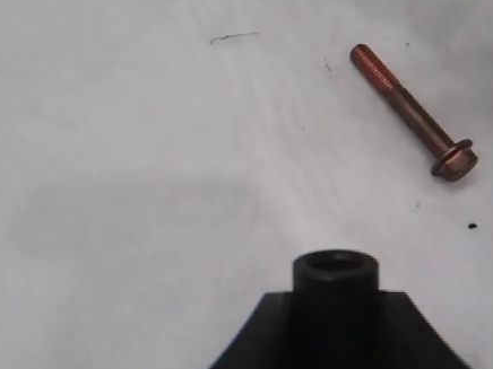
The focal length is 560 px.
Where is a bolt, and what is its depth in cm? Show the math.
Pixel: (412, 112)
Edge pixels: (358, 71), (467, 172)
Size in pixels = sqrt((467 - 358)^2 + (172 - 71)^2) = 149 px
Real size: about 6.4 cm
Distance = focal length * real size / size in pixels = 560 * 6.4 / 149 = 24.1 cm
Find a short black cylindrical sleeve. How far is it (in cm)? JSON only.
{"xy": [336, 352], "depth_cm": 10.4}
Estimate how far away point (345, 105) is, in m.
0.231
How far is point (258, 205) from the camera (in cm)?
20.1
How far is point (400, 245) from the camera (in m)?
0.207
